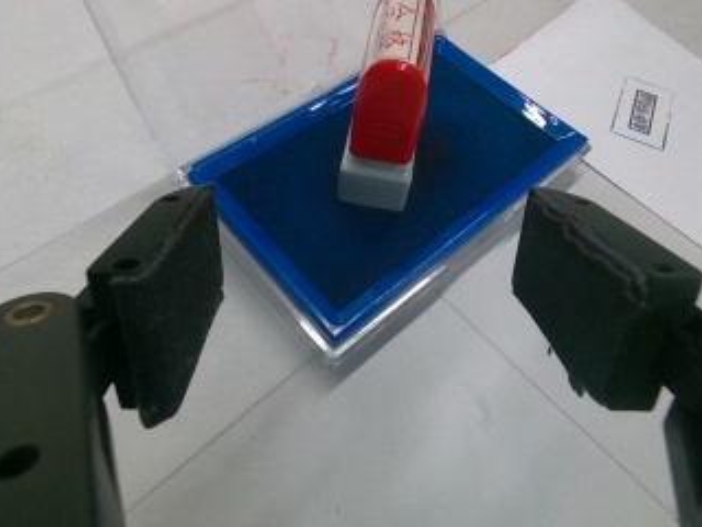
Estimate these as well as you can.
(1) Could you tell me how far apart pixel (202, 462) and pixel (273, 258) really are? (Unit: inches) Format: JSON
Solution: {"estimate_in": 2.5}
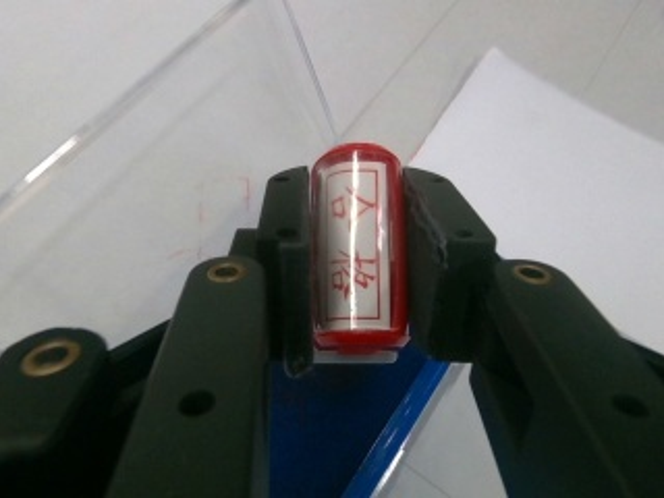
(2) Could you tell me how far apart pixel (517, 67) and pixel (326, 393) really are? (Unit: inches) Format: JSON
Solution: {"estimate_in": 8.1}
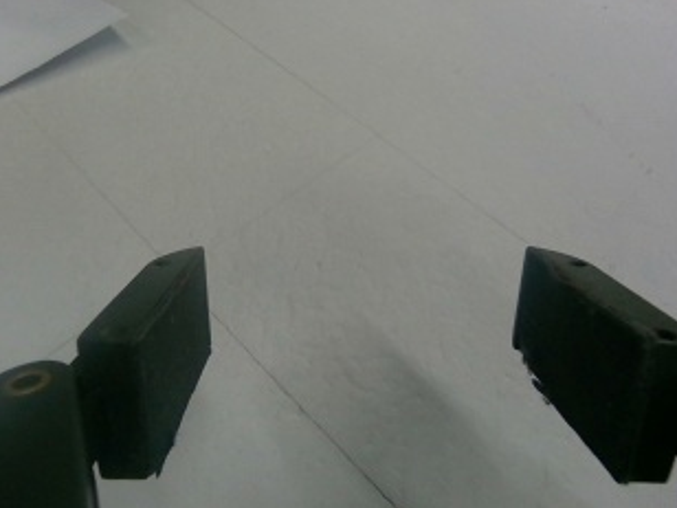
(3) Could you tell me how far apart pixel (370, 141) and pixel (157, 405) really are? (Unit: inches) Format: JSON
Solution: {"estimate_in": 5.3}
